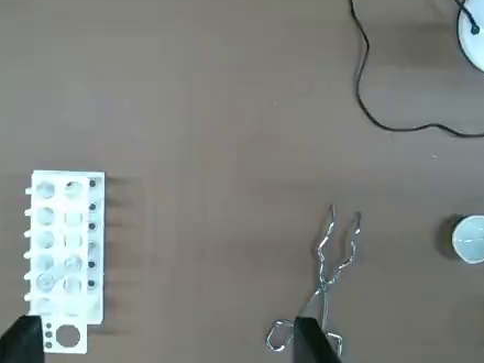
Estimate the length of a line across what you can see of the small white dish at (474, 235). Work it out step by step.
Real size ≈ 6.8 cm
Edges: (475, 215), (475, 263)
Size in pixels = 263 - 215 = 48 px
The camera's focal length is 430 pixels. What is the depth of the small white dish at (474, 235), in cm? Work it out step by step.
Distance from the camera = focal length * real size / size in pixels = 430 * 6.8 / 48 = 60.9 cm
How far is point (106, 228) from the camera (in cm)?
61.2
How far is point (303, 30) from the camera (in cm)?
58.9
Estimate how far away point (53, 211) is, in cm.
51.5
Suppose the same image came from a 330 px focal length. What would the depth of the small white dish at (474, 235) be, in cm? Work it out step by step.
Distance from the camera = focal length * real size / size in pixels = 330 * 6.8 / 48 = 46.8 cm
